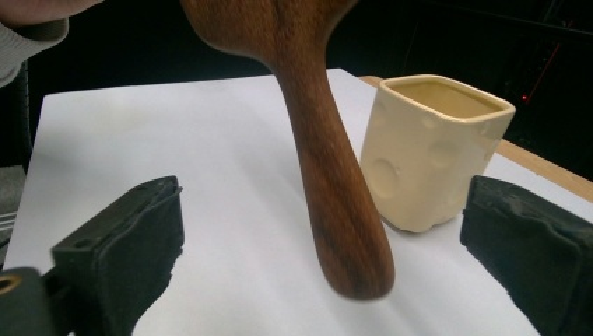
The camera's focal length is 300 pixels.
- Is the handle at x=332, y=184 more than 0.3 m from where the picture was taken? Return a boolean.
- False
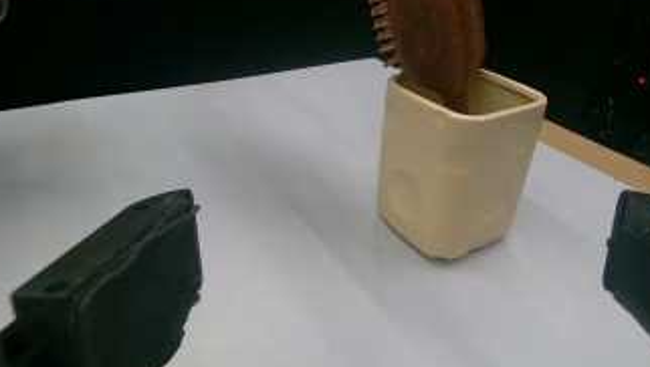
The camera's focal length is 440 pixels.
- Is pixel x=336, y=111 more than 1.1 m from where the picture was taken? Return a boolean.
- False
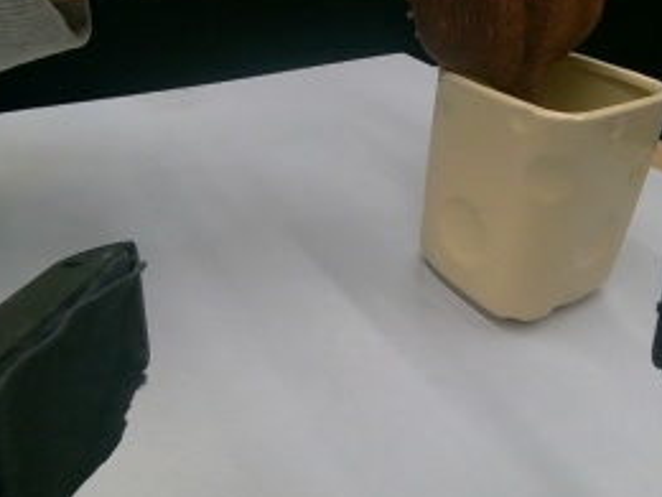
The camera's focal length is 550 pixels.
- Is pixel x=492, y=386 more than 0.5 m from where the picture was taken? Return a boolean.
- False
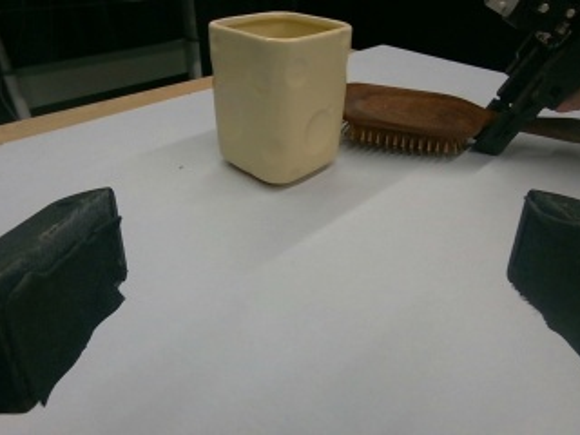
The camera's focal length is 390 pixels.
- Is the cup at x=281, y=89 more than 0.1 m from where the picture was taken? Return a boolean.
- True
